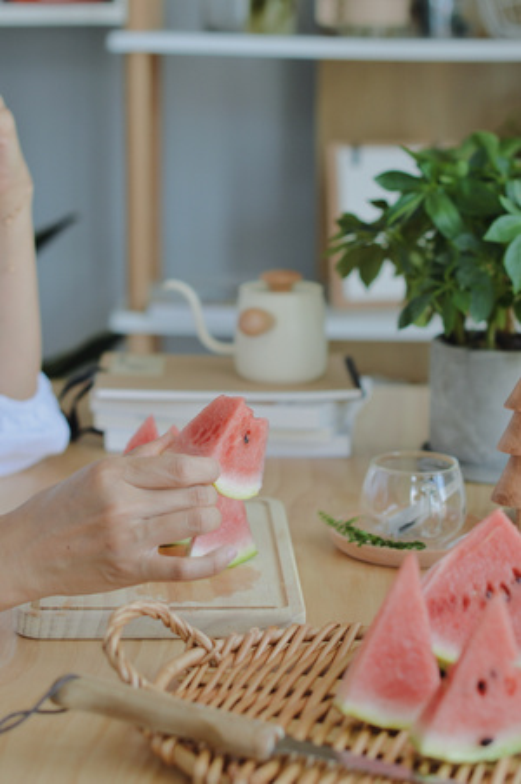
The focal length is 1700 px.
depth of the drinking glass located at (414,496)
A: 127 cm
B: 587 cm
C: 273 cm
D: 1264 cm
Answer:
A
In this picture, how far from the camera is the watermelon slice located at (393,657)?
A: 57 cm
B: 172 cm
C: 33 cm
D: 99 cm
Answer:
D
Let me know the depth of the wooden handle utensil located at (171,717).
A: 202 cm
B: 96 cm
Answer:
B
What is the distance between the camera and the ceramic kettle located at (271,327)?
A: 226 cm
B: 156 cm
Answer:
B
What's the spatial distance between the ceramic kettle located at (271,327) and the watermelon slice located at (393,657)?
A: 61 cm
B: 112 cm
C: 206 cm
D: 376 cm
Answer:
A
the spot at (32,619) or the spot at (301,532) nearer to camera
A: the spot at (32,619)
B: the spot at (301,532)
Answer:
A
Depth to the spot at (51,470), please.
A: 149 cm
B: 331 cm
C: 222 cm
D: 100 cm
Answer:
A
